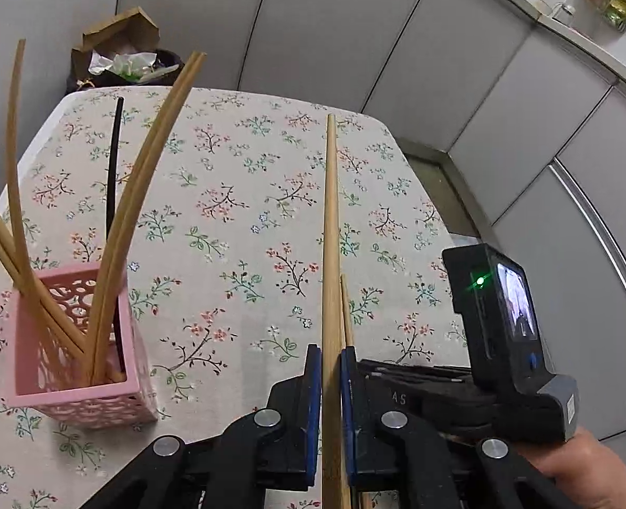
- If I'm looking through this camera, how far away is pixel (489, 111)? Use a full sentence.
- Relative to the camera, pixel (489, 111) sits at a depth of 93.2cm.
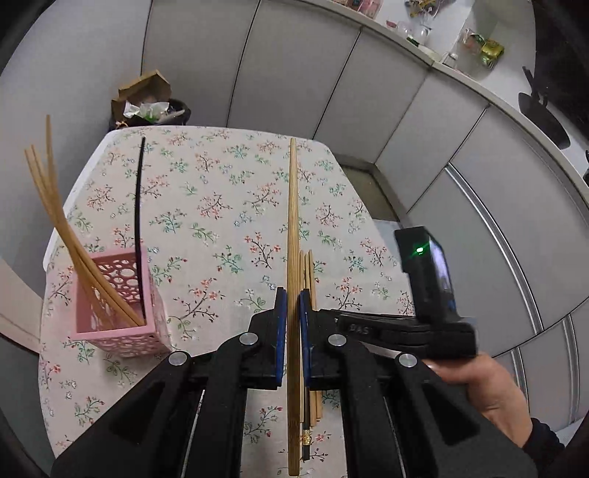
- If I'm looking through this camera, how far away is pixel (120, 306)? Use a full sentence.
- Relative to the camera, pixel (120, 306) sits at a depth of 15.7cm.
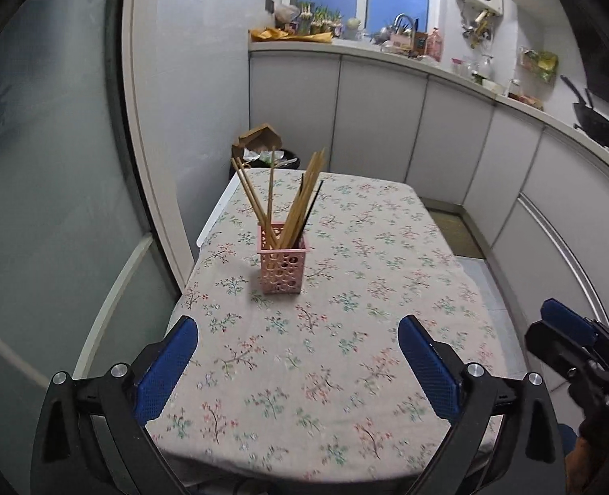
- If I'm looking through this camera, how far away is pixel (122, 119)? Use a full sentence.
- Relative to the camera, pixel (122, 119) sits at a depth of 20.6cm.
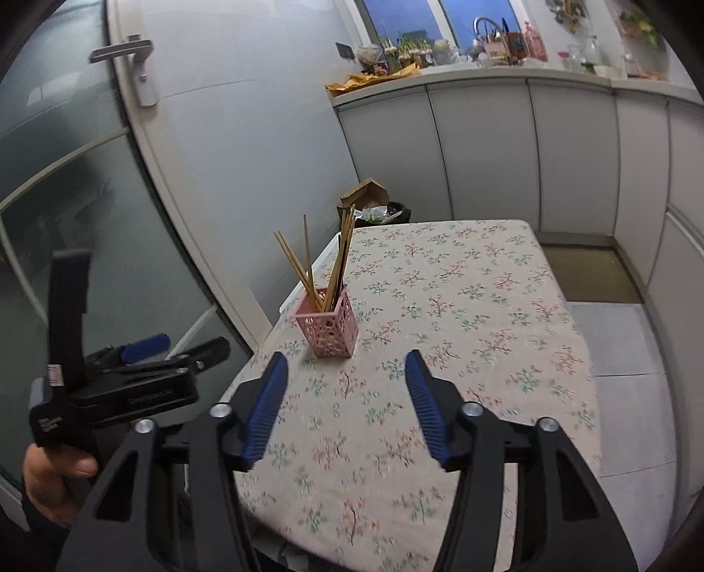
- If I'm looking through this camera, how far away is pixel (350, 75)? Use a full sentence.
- Relative to the camera, pixel (350, 75) sits at a depth of 106.6cm.
